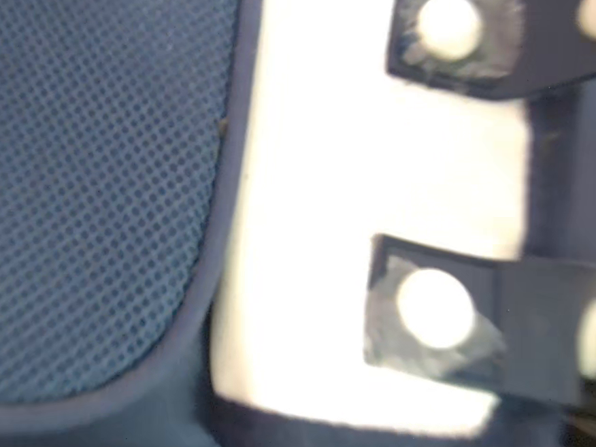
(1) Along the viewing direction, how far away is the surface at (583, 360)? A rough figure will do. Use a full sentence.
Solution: The distance between the lens and the surface at (583, 360) is 11 centimeters.
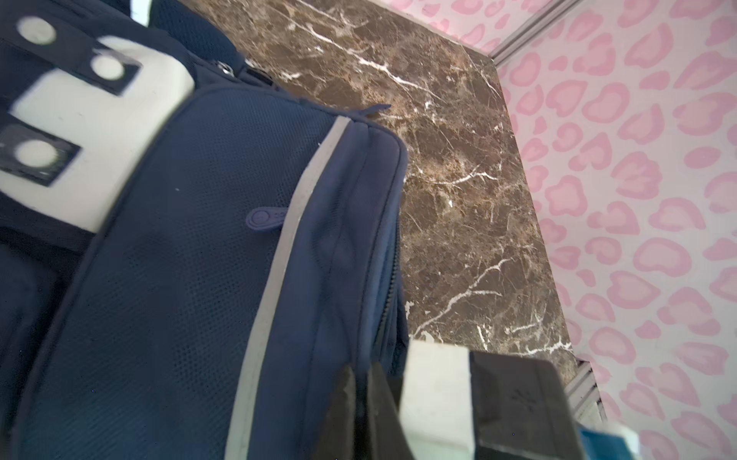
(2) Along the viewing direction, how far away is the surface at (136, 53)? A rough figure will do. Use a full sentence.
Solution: The distance between the lens and the surface at (136, 53) is 16 centimeters.
